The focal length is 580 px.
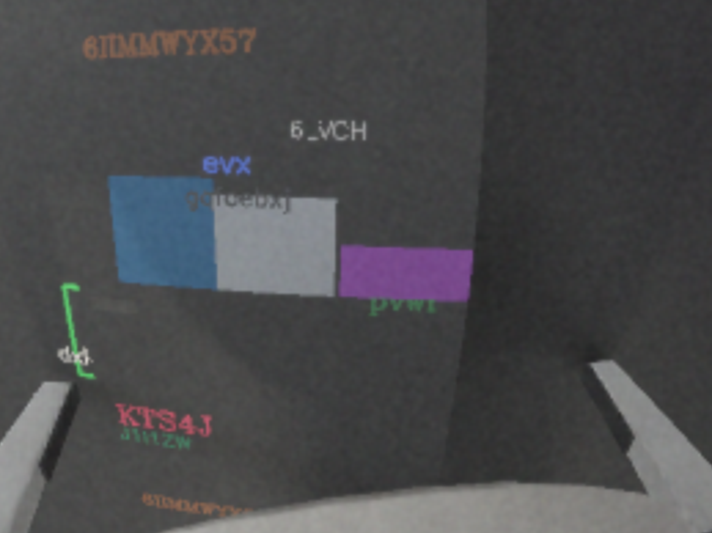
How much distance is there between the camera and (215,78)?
8.2 centimetres

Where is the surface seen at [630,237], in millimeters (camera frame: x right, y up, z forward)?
(55, 4, 107)

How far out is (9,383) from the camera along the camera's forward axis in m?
0.11

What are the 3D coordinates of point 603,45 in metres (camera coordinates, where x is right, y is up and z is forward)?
(0.046, 0.038, 0.093)

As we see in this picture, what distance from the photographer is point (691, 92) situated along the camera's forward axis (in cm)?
9.5

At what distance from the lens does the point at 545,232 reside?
0.11 metres

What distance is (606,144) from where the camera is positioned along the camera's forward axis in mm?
100

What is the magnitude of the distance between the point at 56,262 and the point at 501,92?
8.6 centimetres

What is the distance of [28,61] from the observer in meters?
0.08

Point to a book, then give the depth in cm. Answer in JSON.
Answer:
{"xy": [138, 92], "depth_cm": 8.3}

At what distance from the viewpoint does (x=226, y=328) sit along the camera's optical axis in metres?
0.10

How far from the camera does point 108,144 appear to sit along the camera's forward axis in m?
0.09
